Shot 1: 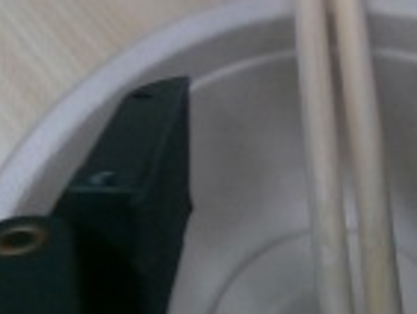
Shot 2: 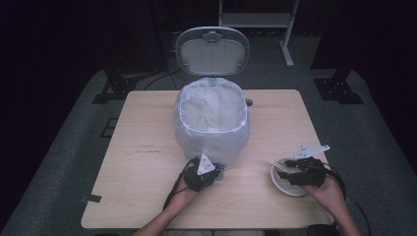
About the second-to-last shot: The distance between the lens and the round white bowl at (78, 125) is 0.112 meters.
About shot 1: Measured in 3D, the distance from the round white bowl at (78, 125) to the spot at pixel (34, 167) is 0.010 meters.
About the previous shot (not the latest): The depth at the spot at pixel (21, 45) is 0.169 meters.
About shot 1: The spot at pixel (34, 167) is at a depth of 0.110 meters.
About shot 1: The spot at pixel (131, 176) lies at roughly 0.073 meters from the camera.
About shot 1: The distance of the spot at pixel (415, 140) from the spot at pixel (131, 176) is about 0.079 meters.
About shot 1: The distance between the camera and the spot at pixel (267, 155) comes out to 0.137 meters.
